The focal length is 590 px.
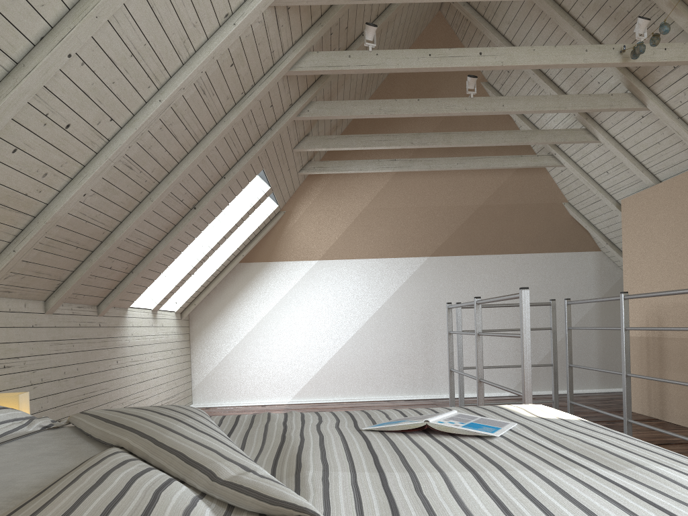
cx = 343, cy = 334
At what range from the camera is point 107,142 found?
204 centimetres

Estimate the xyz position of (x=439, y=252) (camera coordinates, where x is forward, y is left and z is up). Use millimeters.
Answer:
(5357, -862, 748)

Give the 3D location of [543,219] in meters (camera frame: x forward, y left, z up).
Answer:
(5.20, -1.76, 1.02)

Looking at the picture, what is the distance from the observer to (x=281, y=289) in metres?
5.36

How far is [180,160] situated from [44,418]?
4.80ft

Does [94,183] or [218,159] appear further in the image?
[218,159]

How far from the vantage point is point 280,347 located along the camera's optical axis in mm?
5363

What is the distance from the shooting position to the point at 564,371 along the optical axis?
543 centimetres

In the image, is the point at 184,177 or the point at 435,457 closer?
the point at 435,457

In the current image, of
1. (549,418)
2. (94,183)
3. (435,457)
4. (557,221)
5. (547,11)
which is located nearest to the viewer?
(435,457)

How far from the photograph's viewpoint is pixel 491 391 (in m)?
5.41

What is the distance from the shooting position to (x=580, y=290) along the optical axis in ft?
17.8

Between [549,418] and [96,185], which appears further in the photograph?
[96,185]

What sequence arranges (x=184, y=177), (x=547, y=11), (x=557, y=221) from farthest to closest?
1. (x=557, y=221)
2. (x=547, y=11)
3. (x=184, y=177)

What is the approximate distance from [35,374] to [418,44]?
344cm

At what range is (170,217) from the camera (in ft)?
10.1

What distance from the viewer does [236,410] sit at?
506 cm

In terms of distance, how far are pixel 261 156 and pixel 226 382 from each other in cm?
245

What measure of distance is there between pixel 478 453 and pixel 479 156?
3.96m

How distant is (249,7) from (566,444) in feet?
5.92

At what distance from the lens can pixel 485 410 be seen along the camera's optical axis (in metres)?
1.59

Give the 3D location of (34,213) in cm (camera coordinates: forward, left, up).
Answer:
(202, 106, 42)

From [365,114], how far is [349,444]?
2664 millimetres
